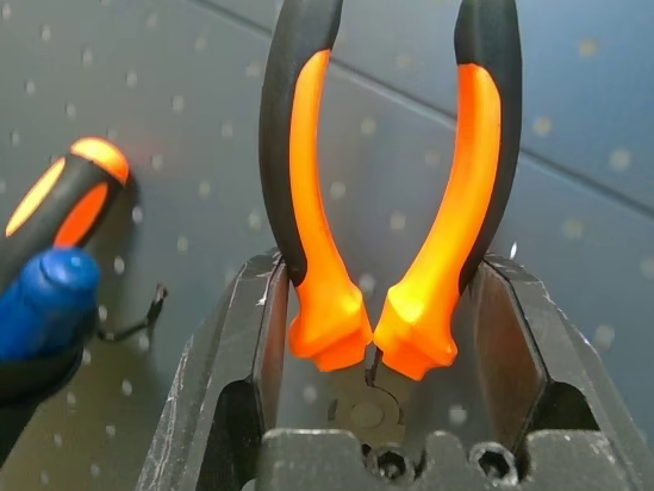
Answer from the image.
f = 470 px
- Check whether pixel column 134, row 409 lies at a greater depth than pixel column 12, row 341.
- yep
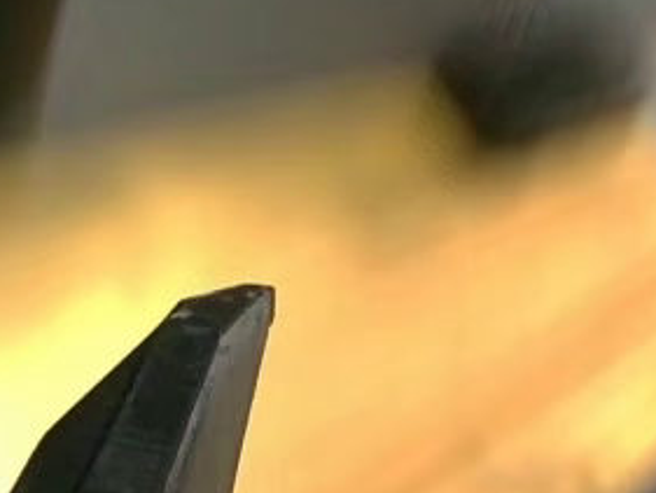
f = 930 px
- Check whether pixel column 141, row 433 lies at a greater depth than pixel column 15, row 300.
- nope
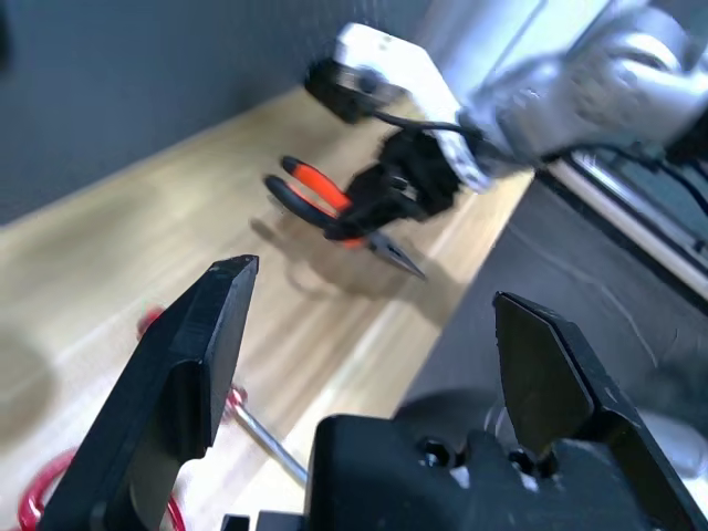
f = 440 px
- Check whether pixel column 459, row 242 lies at a greater depth than pixel column 245, row 283.
- yep
